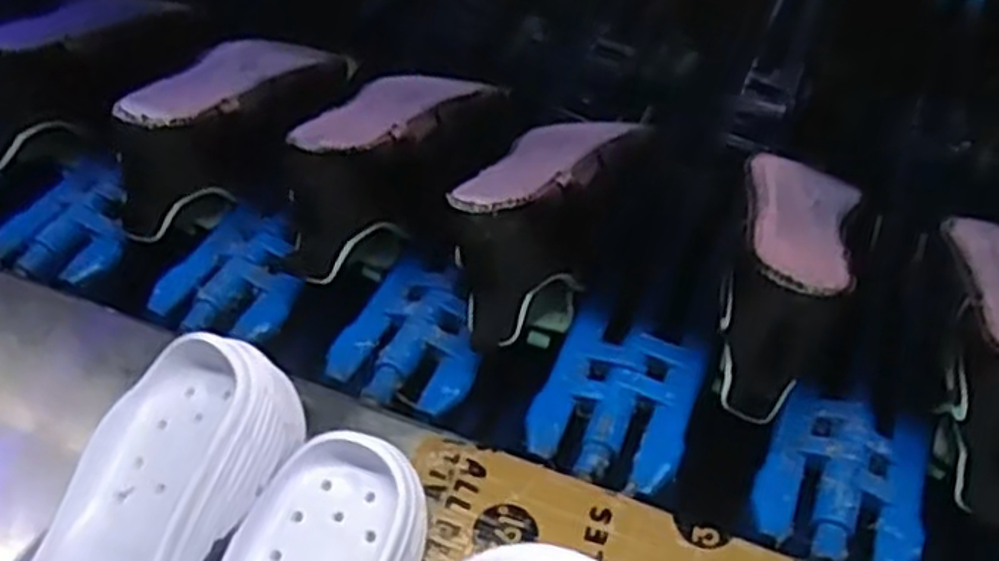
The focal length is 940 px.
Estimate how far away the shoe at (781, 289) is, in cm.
58.2
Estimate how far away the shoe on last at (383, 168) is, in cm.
67.6
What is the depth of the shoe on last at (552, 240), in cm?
63.2
